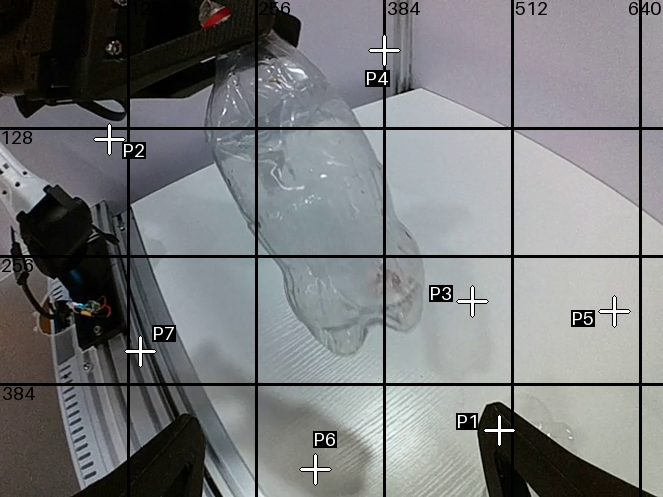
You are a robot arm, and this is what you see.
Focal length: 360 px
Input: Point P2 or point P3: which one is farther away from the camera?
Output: Point P2, I'd say.
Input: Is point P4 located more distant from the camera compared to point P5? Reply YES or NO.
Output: YES
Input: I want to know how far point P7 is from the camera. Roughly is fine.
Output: I'd estimate 0.37 metres.
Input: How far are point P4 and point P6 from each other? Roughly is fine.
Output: Approximately 0.86 metres.
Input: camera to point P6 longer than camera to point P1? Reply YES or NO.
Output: YES
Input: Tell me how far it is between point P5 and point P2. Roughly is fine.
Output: ~0.80 metres
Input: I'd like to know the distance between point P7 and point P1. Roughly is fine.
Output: ~0.39 metres
